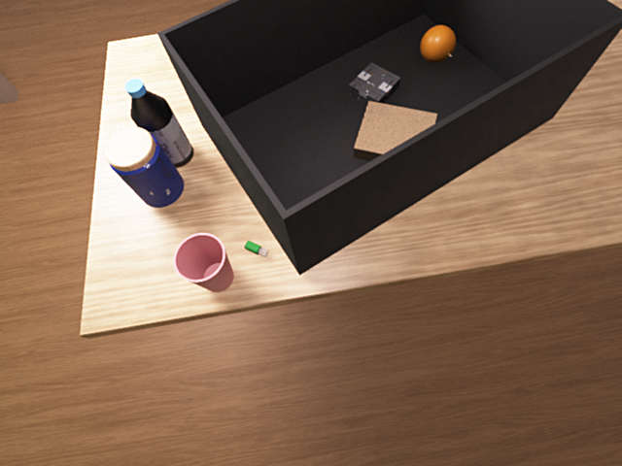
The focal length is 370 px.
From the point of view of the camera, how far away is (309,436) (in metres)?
1.21

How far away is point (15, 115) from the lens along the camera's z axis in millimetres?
1862

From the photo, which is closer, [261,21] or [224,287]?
[224,287]

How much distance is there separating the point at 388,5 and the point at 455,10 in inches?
5.73

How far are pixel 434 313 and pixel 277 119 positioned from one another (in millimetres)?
923

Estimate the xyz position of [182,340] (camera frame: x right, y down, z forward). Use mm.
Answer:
(-468, 390, 1355)

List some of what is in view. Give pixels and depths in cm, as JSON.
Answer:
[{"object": "jar", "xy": [144, 167], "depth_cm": 61.1}, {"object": "bottle", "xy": [158, 121], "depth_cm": 64.2}, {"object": "box", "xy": [374, 84], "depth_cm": 77.6}, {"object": "cup", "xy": [204, 262], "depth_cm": 64.1}]

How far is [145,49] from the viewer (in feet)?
2.97

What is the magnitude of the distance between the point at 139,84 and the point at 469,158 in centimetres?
57.0

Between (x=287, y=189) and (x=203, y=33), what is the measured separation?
0.986ft

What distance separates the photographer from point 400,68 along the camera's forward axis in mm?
827

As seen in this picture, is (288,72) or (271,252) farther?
(288,72)

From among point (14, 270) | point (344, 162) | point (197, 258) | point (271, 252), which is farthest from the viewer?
point (14, 270)

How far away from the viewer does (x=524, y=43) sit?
71.0 centimetres

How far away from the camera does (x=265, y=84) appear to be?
0.79m

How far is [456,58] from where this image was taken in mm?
829

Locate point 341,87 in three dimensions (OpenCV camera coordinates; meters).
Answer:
(0.067, -0.317, 0.814)

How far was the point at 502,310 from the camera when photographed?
133.2cm
